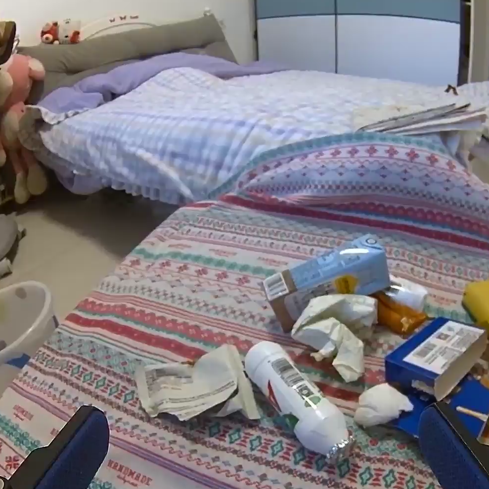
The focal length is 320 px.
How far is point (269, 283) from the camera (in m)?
0.322
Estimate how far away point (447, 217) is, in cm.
40.8
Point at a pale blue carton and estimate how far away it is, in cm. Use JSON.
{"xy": [330, 275], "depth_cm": 29.9}
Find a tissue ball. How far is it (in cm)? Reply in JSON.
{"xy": [382, 403], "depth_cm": 23.5}
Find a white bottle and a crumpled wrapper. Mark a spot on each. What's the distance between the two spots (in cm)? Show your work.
White bottle: pixel (295, 398), depth ≈ 24.3 cm
Crumpled wrapper: pixel (192, 383), depth ≈ 29.7 cm
Offset in the image plane ≈ 9.4 cm
Depth offset = 29.7 - 24.3 = 5.4 cm
Straight-line distance = √(offset in the image plane² + depth offset²) = √(9.4² + 5.4²) = 10.8 cm
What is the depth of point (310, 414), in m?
0.231
